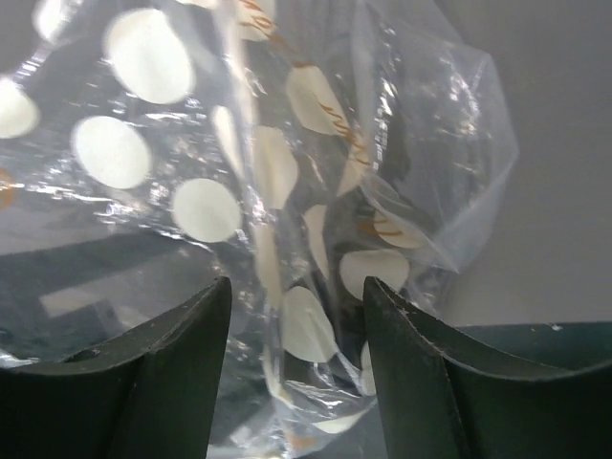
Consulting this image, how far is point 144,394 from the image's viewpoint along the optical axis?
0.074m

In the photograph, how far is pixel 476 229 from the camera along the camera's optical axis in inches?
6.01

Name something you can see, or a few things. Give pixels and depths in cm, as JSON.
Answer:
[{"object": "bag", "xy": [287, 191], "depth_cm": 14.6}]

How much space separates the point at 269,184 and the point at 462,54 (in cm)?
8.6

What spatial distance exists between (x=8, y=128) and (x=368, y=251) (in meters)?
0.163

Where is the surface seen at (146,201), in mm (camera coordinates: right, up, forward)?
(-69, 14, 163)

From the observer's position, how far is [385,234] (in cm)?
14.8

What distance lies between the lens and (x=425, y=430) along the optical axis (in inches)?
3.34

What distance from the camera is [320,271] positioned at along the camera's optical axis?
0.496ft

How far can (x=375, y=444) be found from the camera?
20.5 centimetres

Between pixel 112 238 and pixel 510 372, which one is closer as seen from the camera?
pixel 510 372

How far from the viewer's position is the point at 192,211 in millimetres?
160

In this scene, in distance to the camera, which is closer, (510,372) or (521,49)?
(510,372)

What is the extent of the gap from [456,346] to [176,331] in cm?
6.8

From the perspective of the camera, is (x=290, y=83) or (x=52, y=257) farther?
(x=52, y=257)

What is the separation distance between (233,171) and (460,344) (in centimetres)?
10.6

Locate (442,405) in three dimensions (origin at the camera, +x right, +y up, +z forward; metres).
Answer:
(0.027, -0.034, 0.074)

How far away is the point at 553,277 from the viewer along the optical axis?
14.9 cm
